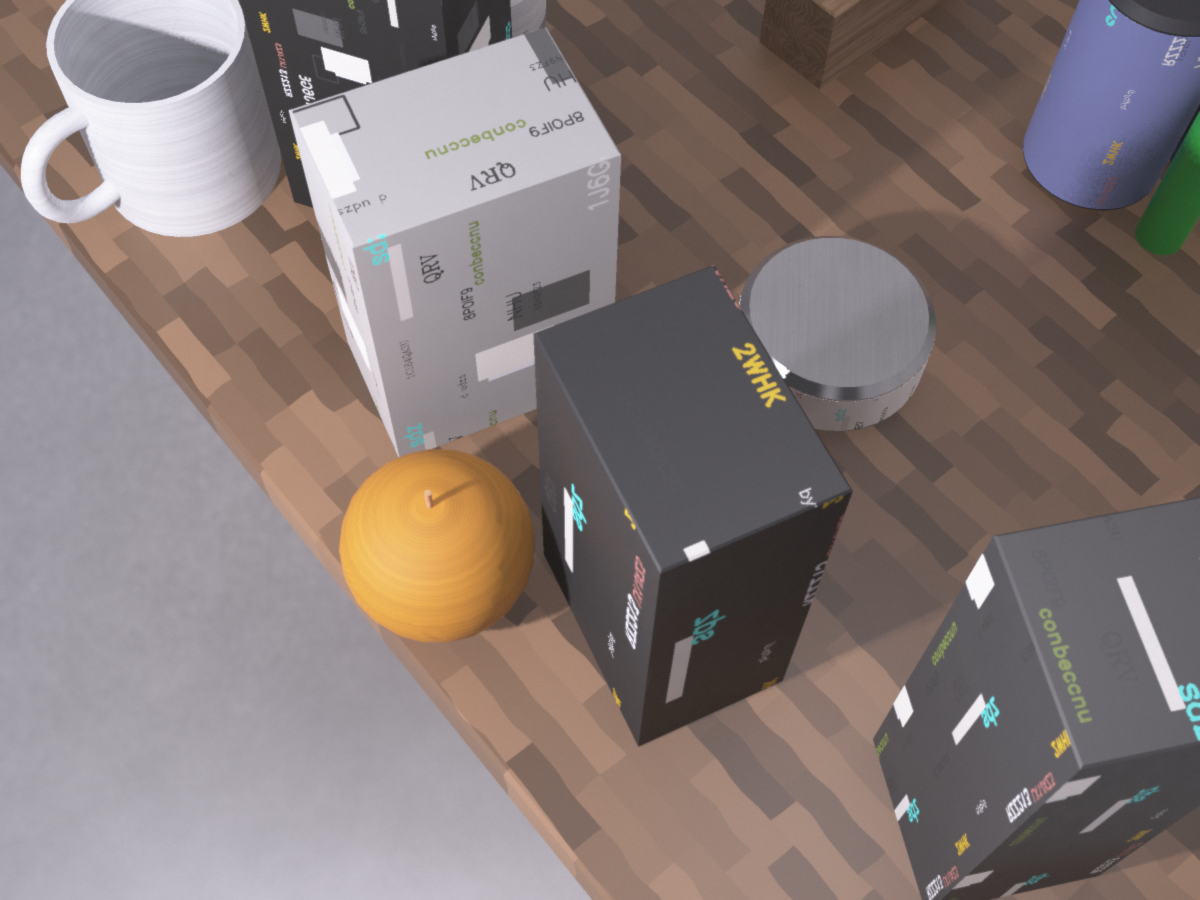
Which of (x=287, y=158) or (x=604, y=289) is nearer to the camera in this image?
(x=604, y=289)

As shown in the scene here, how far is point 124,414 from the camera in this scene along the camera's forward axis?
154.2 centimetres

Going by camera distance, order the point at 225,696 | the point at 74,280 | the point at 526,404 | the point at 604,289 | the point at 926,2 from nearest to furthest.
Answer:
the point at 604,289, the point at 526,404, the point at 926,2, the point at 225,696, the point at 74,280

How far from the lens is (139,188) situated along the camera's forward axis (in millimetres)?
651

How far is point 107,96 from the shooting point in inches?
26.77

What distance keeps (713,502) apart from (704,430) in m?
0.024

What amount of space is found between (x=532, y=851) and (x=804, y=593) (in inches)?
35.55

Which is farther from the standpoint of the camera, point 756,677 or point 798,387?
point 798,387

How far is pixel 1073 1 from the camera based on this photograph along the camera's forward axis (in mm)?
760

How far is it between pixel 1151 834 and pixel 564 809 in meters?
0.209

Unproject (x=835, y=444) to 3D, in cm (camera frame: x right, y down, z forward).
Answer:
(10.2, -0.2, 63.2)

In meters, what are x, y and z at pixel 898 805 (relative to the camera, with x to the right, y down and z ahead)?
(0.113, 0.134, 0.548)

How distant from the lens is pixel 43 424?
5.036 ft

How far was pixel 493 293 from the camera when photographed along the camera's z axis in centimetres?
54.8

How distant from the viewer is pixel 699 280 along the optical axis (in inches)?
18.37

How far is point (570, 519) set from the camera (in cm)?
51.7

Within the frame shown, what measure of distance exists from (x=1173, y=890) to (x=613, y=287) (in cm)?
31.3
